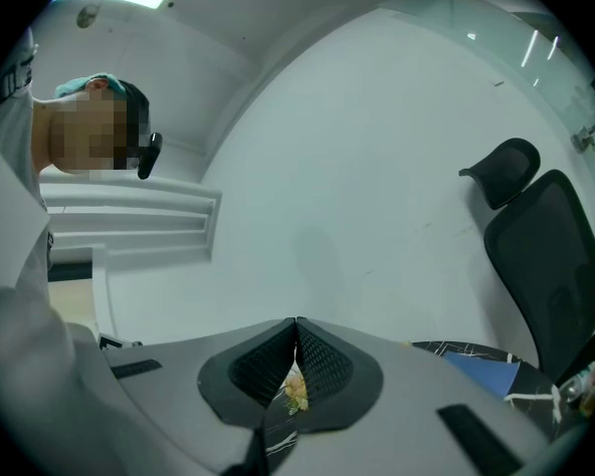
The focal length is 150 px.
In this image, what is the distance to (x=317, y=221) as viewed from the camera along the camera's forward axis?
70.6cm

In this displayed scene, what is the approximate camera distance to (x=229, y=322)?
116.5cm

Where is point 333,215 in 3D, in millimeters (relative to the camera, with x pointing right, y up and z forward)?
(158, 100, 659)

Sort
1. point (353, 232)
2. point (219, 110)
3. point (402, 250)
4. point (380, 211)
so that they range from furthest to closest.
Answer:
point (219, 110) → point (353, 232) → point (380, 211) → point (402, 250)

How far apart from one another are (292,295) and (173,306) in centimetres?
102.9

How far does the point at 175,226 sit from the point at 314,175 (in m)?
1.38

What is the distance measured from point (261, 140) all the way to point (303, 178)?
19.66 inches

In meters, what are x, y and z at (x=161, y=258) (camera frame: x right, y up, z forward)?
(-1.177, -0.173, 1.050)

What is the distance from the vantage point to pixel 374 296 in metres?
0.55

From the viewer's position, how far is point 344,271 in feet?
2.06

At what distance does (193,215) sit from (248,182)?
77.6cm

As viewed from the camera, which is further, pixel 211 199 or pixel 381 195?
pixel 211 199

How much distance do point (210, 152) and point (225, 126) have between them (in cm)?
40.0

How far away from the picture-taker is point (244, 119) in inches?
42.33

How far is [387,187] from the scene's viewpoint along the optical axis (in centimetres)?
52.5

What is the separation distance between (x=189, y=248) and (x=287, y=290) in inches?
43.87

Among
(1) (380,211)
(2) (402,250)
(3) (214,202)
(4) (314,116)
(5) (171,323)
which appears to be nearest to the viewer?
(2) (402,250)

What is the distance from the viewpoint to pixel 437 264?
42.1 cm

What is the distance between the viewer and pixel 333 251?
659 mm

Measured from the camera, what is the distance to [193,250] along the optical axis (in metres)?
1.31

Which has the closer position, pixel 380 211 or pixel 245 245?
pixel 380 211

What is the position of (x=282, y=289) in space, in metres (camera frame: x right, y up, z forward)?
(-0.082, -0.292, 0.828)
